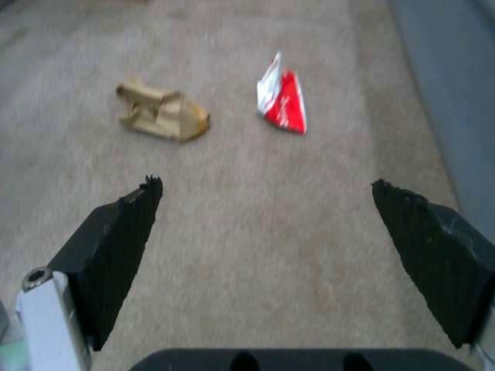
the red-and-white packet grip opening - 10 centimetres
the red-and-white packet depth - 53 centimetres
